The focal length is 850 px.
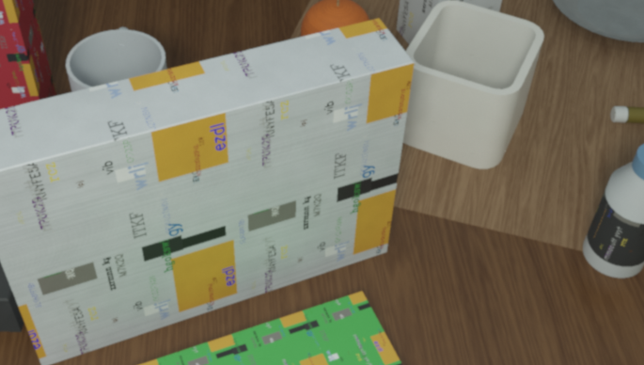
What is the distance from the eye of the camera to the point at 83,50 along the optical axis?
0.726 metres

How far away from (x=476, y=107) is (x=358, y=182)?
159mm

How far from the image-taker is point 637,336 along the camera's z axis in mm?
652

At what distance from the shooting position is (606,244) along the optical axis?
2.197ft

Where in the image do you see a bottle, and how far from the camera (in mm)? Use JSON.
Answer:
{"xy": [633, 212], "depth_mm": 634}

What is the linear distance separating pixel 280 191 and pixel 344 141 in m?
0.056

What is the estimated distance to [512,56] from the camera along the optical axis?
79.8cm

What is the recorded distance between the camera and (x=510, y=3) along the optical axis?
3.093 feet

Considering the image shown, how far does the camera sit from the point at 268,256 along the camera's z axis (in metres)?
0.635

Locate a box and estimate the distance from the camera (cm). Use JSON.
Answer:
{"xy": [191, 183], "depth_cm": 54.5}

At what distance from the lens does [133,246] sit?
565 millimetres

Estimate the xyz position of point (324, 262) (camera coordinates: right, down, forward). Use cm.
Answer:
(0.2, 6.4, 67.2)

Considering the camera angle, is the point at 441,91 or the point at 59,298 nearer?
the point at 59,298

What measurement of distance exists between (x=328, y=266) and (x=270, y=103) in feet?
0.646

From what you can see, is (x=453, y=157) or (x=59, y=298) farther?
(x=453, y=157)

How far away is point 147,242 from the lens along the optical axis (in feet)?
1.861

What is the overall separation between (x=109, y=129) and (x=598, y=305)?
0.405 meters

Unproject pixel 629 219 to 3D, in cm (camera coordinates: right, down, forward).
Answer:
(23.2, 2.8, 64.0)
